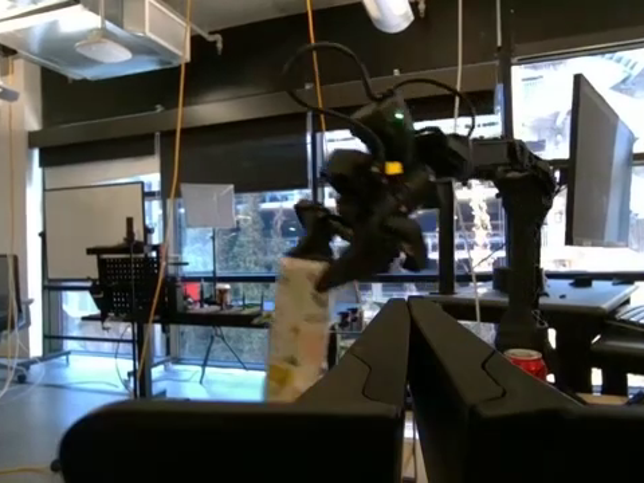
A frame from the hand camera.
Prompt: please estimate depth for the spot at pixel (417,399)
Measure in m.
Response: About 0.085 m.

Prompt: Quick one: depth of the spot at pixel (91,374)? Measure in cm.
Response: It's roughly 377.1 cm from the lens.

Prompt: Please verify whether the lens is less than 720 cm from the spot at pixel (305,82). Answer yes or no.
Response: Yes

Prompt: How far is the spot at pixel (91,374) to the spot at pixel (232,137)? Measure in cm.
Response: Roughly 233.4 cm.

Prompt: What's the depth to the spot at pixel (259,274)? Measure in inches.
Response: 146.8 in from the camera.

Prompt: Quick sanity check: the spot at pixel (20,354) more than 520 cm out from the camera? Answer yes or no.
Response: No

